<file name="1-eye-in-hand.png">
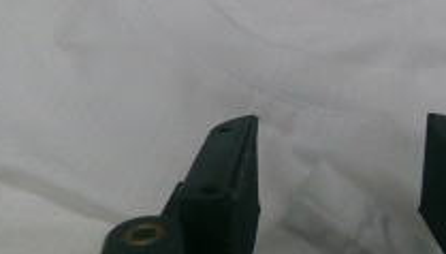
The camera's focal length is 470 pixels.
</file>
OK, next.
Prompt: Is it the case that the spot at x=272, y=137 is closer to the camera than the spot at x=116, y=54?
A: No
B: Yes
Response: B

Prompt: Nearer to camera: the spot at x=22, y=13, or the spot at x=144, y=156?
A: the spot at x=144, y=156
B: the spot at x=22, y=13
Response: A

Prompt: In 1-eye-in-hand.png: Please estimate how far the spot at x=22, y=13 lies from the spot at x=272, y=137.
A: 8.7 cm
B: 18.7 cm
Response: A

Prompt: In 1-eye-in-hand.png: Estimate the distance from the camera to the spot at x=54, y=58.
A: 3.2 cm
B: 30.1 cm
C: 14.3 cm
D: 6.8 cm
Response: C

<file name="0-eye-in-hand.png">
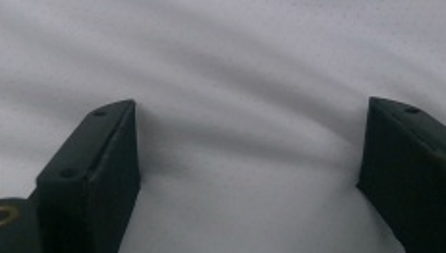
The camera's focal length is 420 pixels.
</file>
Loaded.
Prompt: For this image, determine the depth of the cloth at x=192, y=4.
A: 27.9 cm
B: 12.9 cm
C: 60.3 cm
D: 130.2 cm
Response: B

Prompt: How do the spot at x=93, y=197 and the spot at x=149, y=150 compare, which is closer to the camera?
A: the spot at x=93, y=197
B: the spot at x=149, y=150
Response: A

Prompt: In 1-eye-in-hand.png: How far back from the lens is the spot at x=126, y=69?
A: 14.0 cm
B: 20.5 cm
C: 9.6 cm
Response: A

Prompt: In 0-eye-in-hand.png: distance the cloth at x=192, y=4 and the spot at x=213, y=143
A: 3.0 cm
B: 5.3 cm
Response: B

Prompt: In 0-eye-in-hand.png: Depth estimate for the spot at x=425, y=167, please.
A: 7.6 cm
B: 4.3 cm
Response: A

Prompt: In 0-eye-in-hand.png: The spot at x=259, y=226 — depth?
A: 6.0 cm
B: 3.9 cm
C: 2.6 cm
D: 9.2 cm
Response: D

